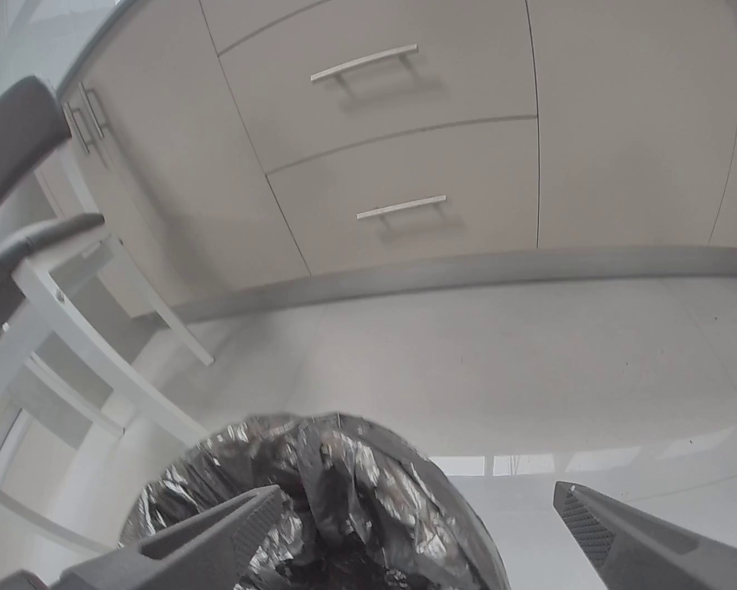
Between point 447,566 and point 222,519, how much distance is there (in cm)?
8.6

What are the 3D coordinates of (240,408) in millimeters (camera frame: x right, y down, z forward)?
(-266, 219, 533)

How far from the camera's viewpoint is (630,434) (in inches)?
10.16

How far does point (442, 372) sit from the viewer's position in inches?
17.91

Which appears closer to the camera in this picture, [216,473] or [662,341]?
[216,473]

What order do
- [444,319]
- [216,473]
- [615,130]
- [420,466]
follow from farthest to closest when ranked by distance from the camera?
[444,319] → [615,130] → [216,473] → [420,466]

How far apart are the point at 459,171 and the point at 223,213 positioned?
462 mm

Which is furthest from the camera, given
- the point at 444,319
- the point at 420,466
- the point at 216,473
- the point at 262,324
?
the point at 262,324

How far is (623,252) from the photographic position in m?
0.459

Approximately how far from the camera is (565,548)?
193 mm

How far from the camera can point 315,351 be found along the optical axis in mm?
601

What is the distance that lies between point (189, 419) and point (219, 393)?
260mm

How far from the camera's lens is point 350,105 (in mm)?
406

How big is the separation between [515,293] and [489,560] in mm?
552

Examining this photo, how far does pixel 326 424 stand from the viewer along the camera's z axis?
15.6cm

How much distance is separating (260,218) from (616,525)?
62.9 centimetres

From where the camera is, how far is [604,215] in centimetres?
39.2

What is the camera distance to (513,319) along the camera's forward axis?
49.9cm

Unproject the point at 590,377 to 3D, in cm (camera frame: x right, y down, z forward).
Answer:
(34.1, 11.7, 34.9)

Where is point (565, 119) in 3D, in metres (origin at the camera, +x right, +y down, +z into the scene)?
(0.271, -0.268, 0.333)

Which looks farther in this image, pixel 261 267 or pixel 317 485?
pixel 261 267

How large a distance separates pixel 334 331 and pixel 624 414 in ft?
1.845

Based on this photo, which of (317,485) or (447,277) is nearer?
(317,485)
